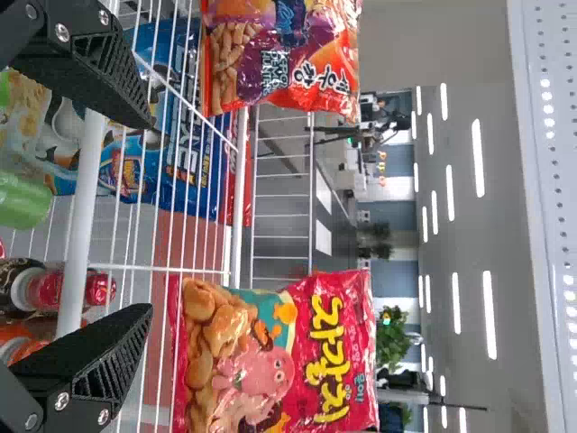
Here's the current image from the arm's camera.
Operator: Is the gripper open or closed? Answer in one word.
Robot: Open
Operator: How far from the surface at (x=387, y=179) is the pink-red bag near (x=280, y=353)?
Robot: About 772 cm
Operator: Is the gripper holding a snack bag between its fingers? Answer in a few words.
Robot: No, it's holding nothing.
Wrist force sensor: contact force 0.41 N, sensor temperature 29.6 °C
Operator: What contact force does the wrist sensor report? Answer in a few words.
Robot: 0.41 N
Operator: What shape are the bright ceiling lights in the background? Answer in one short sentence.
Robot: They are long, thin strips.
